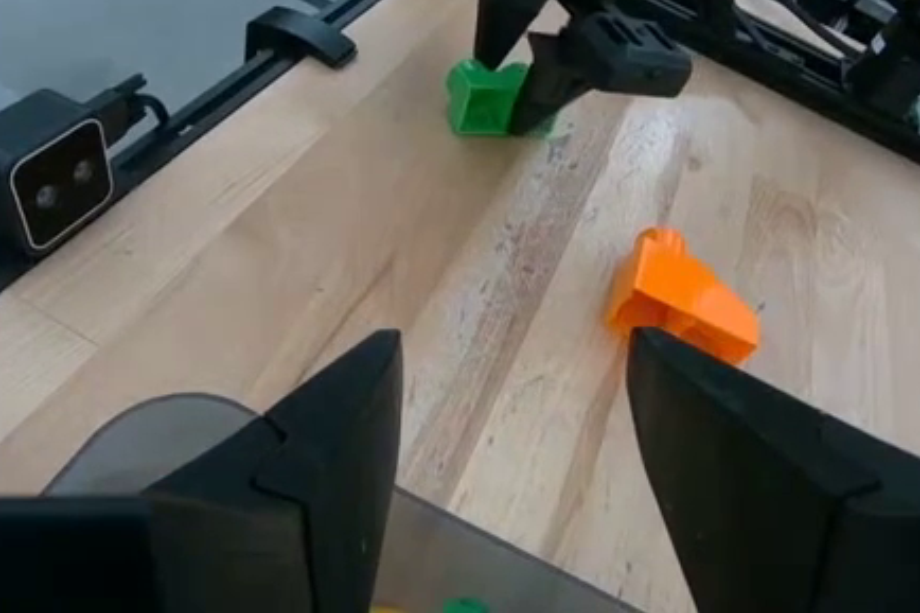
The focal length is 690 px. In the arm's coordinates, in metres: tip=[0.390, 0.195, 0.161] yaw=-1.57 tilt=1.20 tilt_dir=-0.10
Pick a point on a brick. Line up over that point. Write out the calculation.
Brick: at (486, 94)
Spot straight below the gripper: (390, 588)
Offset right in the picture ~ 0.039 m
Offset up in the picture ~ 0.274 m
Picture right, in the arm's axes = (cos(yaw), sin(yaw)) = (cos(-1.57), sin(-1.57)) = (0.001, -1.000)
Picture up, in the arm's axes = (-sin(yaw), cos(yaw)) = (1.000, 0.001)
Move = offset right * picture right + offset up * picture up = 0.039 * (0.001, -1.000) + 0.274 * (1.000, 0.001) = (0.274, -0.039) m
Target = tip + move = (0.390, 0.195) + (0.274, -0.039) = (0.664, 0.156) m
Length of the move = sqrt(0.274**2 + (-0.039)**2) = 0.277 m
Lined up to begin with (within 0.02 m)? 0.277 >= 0.02, so no
